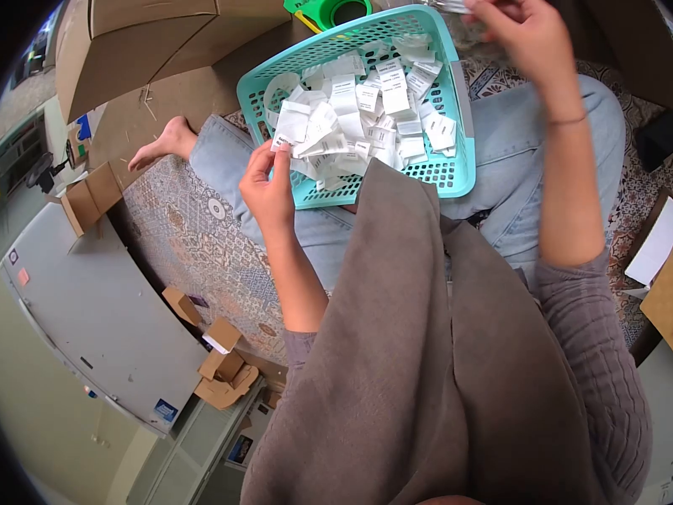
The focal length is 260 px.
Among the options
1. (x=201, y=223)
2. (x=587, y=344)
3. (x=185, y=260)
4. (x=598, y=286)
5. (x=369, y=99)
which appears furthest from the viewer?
(x=185, y=260)

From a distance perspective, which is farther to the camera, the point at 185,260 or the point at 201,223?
the point at 185,260

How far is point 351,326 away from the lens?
17.5 centimetres

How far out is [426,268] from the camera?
0.651 ft

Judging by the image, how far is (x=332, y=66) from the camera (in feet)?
1.09

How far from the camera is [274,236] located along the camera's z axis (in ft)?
0.94

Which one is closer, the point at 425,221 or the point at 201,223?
the point at 425,221

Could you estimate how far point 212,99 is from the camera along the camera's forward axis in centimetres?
47.3

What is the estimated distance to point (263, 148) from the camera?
0.899 ft

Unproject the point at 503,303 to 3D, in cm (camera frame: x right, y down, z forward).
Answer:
(13.3, 4.0, 17.3)

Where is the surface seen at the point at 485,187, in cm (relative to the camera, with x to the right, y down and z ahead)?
(19.8, -9.0, 29.9)

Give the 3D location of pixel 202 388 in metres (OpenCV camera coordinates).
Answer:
(-1.058, 1.013, 1.583)

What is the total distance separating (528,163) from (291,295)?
1.077 feet

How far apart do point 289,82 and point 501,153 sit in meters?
0.35

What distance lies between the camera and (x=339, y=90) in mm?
327

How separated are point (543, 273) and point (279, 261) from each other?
308mm

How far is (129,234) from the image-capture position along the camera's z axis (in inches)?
48.07

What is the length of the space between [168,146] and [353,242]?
60.2 cm

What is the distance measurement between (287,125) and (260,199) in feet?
0.31

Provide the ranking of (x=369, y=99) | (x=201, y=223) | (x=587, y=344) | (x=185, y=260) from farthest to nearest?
(x=185, y=260), (x=201, y=223), (x=369, y=99), (x=587, y=344)

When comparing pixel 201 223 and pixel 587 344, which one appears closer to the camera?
pixel 587 344

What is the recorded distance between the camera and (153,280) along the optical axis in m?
1.42

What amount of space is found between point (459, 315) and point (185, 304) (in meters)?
1.62
